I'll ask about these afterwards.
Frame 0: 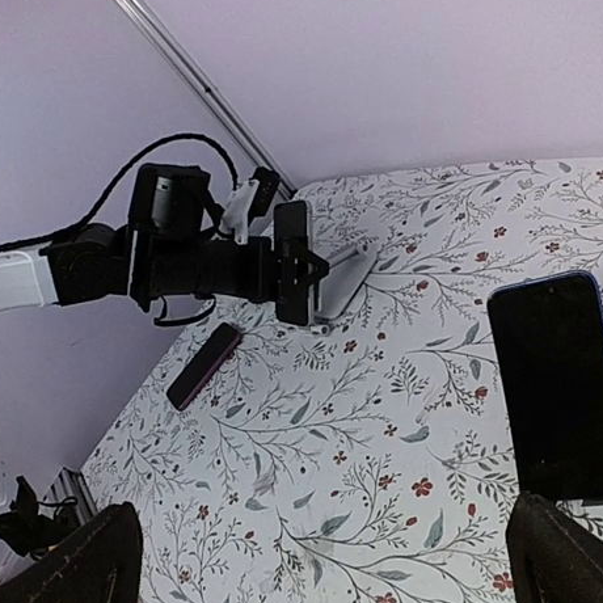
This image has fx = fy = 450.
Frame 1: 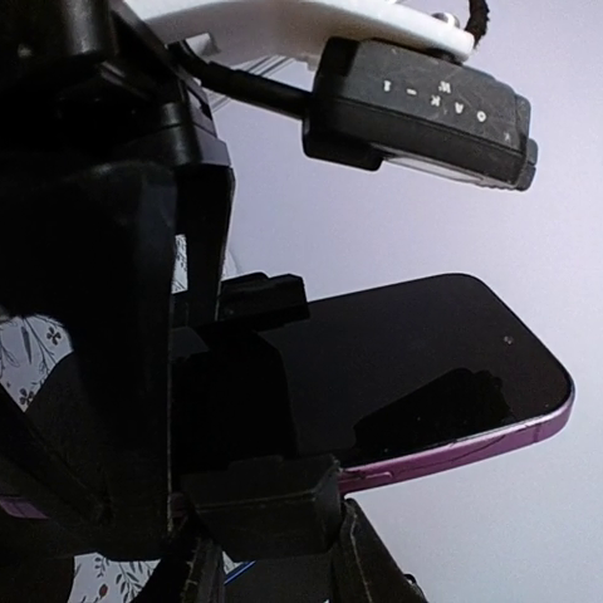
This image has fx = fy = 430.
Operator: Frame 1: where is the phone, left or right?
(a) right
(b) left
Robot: (a) right
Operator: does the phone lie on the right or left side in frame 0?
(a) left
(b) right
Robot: (b) right
